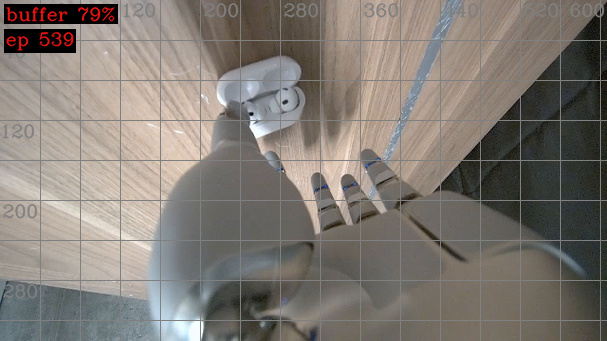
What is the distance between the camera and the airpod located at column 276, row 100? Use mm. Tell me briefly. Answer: Somewhere near 163 mm.
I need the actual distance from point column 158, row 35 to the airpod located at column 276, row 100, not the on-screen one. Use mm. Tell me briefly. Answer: That's roughly 78 mm.
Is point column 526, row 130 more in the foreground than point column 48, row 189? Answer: no
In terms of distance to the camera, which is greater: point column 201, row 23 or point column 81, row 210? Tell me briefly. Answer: Point column 81, row 210 is deeper.
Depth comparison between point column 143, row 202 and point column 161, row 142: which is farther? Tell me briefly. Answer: Point column 143, row 202.
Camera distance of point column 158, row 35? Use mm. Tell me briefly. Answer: The camera is 115 mm from point column 158, row 35.
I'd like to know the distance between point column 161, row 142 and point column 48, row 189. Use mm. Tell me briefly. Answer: Looks like 85 mm.
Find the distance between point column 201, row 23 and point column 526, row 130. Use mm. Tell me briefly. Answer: Looks like 517 mm.
